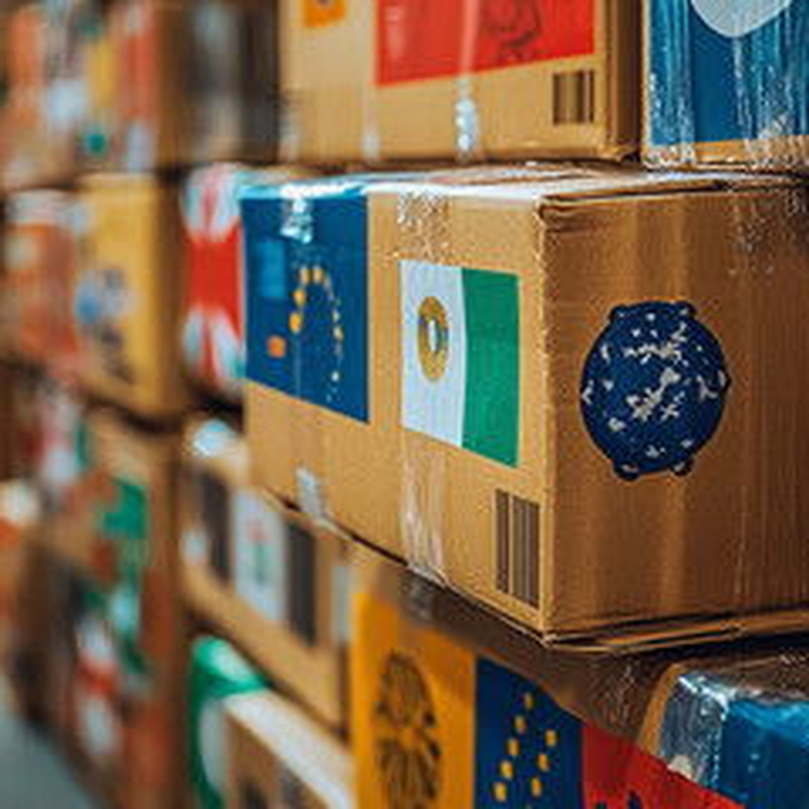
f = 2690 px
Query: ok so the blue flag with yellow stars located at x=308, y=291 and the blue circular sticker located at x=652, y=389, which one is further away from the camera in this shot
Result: the blue flag with yellow stars
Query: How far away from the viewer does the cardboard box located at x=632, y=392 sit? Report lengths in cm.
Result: 170 cm
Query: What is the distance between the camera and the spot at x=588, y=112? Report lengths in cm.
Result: 188 cm
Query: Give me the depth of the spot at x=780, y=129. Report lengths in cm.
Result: 171 cm
